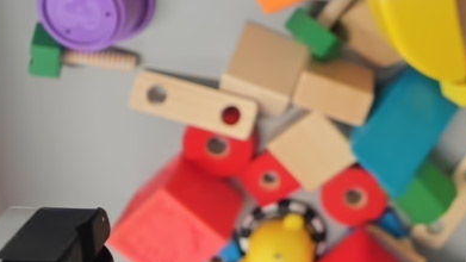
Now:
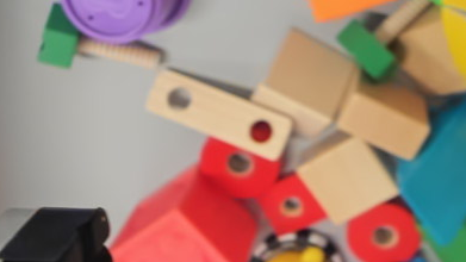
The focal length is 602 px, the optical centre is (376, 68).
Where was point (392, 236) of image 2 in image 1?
[361, 196]
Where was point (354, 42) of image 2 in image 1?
[300, 28]
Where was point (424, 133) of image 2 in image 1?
[369, 101]
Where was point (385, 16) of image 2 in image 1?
[326, 2]
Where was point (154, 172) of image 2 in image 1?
[146, 162]
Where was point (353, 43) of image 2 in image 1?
[299, 29]
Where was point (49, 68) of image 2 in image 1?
[40, 79]
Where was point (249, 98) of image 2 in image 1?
[217, 87]
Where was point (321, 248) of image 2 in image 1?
[300, 214]
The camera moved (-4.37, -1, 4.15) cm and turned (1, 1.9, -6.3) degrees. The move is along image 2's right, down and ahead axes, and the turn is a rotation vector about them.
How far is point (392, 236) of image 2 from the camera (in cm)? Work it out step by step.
Same point in image 1: (361, 196)
Lens distortion: small
With the camera's turn undone = (361, 196) rotated by (-1, -1.9, 6.3) degrees = (326, 204)
Disparity in x = 326 − 392 = -66 px
Pixels from centre = 326 − 376 = -50 px
Depth = (focal length × move right − pixels from centre × move ahead) / disparity = (602 × (-4.37) − (-50) × 4.15) / (-66) = (-2630.74 − (-207.5)) / (-66) = -2423.24 / (-66) = 36.7 cm
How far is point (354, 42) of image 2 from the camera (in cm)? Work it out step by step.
Same point in image 1: (300, 28)
Lens distortion: small
With the camera's turn undone = (300, 28) rotated by (-1, -1.9, 6.3) degrees = (284, 29)
Disparity in x = 284 − 354 = -70 px
Pixels from centre = 284 − 376 = -92 px
Depth = (focal length × move right − pixels from centre × move ahead) / disparity = (602 × (-4.37) − (-92) × 4.15) / (-70) = (-2630.74 − (-381.8)) / (-70) = -2248.94 / (-70) = 32.1 cm
